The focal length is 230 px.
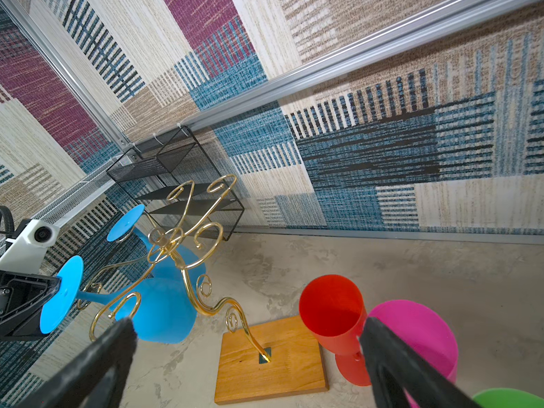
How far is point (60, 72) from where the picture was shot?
667 mm

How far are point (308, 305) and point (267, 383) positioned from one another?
0.616ft

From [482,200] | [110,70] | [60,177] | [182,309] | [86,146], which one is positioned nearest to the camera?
[182,309]

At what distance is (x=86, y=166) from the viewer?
72.7 cm

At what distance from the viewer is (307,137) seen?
0.527 metres

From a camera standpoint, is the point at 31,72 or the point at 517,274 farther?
the point at 31,72

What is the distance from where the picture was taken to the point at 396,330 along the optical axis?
311 millimetres

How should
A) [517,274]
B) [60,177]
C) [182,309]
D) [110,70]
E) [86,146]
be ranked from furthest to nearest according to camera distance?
[86,146] → [60,177] → [110,70] → [517,274] → [182,309]

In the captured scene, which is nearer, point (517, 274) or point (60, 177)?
point (517, 274)

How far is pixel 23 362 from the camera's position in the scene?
59.5 cm

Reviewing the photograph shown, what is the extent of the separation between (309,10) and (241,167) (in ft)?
1.268

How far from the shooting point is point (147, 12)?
0.454m

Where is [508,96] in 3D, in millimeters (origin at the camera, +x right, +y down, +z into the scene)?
(332, -142, 365)

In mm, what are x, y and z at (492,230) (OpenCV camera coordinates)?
(422, 47, 497)

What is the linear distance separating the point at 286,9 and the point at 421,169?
362 millimetres

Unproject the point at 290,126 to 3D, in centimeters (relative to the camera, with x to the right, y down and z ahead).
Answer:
(3.8, -16.2, 52.6)

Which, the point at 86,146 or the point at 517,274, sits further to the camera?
the point at 86,146

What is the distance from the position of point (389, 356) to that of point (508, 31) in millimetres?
431

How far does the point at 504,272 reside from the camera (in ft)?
1.399

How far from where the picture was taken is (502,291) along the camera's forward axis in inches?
16.09

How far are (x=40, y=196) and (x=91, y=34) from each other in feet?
1.490

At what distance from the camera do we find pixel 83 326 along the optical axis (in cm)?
71.2

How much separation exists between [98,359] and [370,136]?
19.78 inches
